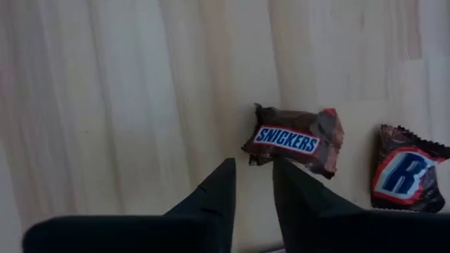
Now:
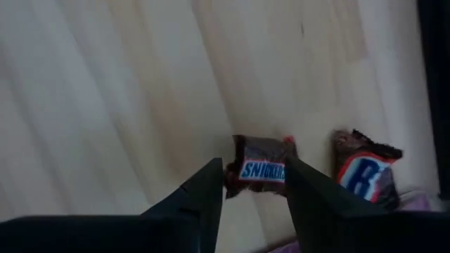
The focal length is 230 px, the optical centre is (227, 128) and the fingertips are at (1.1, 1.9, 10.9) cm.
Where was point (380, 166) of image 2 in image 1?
[427, 163]
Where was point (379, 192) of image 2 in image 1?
[423, 189]
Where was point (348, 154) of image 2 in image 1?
[391, 148]
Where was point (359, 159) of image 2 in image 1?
[404, 154]
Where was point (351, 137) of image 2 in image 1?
[395, 132]
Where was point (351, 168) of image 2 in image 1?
[394, 161]
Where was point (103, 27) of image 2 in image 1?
out of view
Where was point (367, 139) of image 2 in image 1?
[413, 135]
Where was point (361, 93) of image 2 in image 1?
[410, 92]
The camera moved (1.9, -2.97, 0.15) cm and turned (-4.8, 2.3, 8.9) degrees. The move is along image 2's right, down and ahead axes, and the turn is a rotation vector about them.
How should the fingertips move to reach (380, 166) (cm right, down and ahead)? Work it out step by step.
Same point in image 1: (427, 163)
Lens distortion: small
Without the rotation = (427, 163) rotated by (4.8, -2.3, -8.9) degrees = (412, 113)
Shift in y = 113 − 166 = -53 px
Pixels from centre = 113 − 128 = -15 px
Depth = (focal length × move down − pixels from centre × move ahead) / shift = (230 × (-2.97) − (-15) × 0.15) / (-53) = (-683.1 − (-2.25)) / (-53) = -680.85 / (-53) = 12.8 cm
Right of the camera ≈ 8.7 cm
Down from the camera ≈ 2.1 cm
From the fingertips = (right, down, depth) − fingertips = (8.7, 2.1, 12.8) − (1.1, 1.9, 10.9) = (7.6, 0.2, 1.9) cm
Between the fingers? no
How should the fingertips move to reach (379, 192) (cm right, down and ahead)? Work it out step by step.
Same point in image 1: (423, 189)
Lens distortion: small
Without the rotation = (423, 189) rotated by (4.8, -2.3, -8.9) degrees = (410, 139)
Shift in y = 139 − 192 = -53 px
Pixels from centre = 139 − 128 = 11 px
Depth = (focal length × move down − pixels from centre × move ahead) / shift = (230 × (-2.97) − 11 × 0.15) / (-53) = (-683.1 − 1.65) / (-53) = -684.75 / (-53) = 12.9 cm
Right of the camera ≈ 8.7 cm
Down from the camera ≈ 3.6 cm
From the fingertips = (right, down, depth) − fingertips = (8.7, 3.6, 12.9) − (1.1, 1.9, 10.9) = (7.6, 1.7, 2.0) cm
Between the fingers? no
